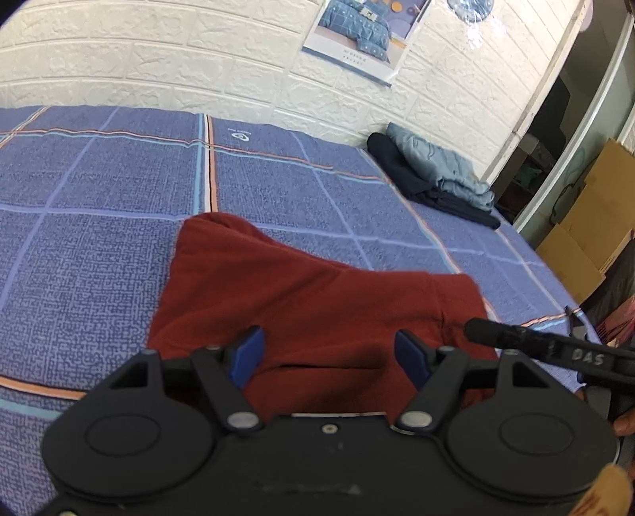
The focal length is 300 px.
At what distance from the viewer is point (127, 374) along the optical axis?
74 mm

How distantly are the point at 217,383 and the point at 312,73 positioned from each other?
1.930 feet

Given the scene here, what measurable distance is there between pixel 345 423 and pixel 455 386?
3.4cm

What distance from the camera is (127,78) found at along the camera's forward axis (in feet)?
1.35

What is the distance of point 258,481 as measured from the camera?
0.04 meters

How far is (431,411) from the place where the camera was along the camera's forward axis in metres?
0.06

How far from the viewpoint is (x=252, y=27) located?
417 mm

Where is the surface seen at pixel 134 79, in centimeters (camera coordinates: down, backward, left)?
(-36.4, -41.9, 37.7)

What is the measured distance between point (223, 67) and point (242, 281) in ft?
1.66

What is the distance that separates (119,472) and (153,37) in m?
0.65

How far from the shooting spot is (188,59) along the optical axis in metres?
0.43

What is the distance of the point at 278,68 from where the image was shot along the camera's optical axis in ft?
1.58

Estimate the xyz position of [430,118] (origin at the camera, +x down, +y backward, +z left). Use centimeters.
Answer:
(-36.4, -65.8, -27.1)

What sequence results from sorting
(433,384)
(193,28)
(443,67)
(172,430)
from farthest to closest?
1. (443,67)
2. (193,28)
3. (433,384)
4. (172,430)

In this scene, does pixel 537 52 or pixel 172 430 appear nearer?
pixel 172 430

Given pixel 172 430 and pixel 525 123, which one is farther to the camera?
pixel 525 123

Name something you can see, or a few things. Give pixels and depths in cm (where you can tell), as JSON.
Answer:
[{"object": "bed", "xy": [99, 191]}, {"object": "white brick-pattern wall", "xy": [159, 60], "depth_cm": 41.3}]

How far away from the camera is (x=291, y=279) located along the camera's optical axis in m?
0.17
